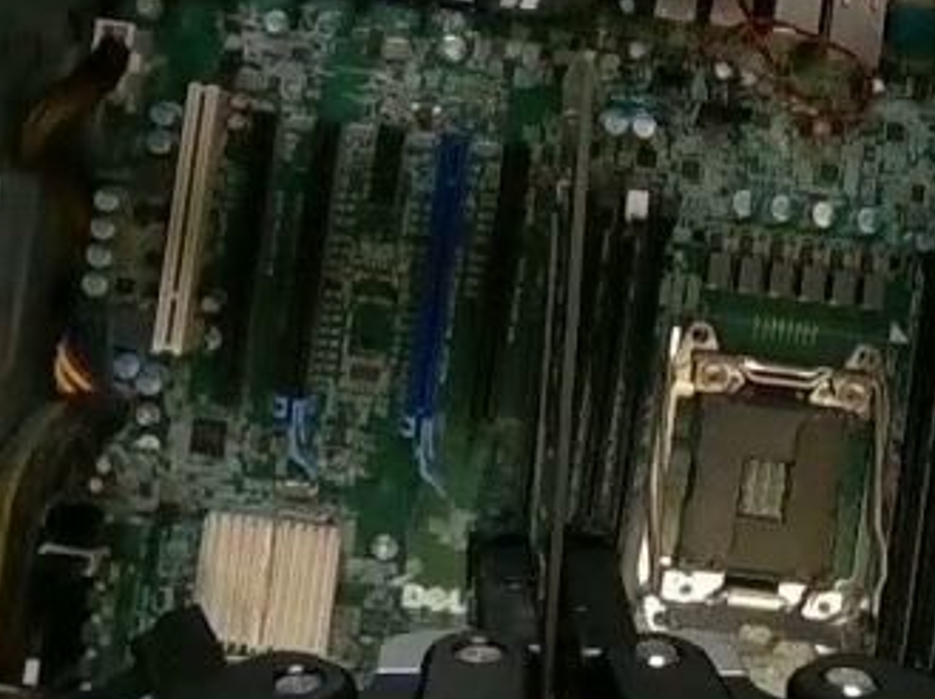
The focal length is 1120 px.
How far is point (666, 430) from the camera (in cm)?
36.4
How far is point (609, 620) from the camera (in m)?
0.126
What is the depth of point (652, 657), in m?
0.114
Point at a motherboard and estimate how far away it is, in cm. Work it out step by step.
Position in the image: (427, 262)
Opposite edges: (69, 329), (916, 332)
Size in pixels = sqrt((916 - 69)**2 + (332 - 329)**2) = 847 px
Real size ~ 27.1 cm
Distance = focal length * real size / size in pixels = 1120 * 27.1 / 847 = 35.8 cm
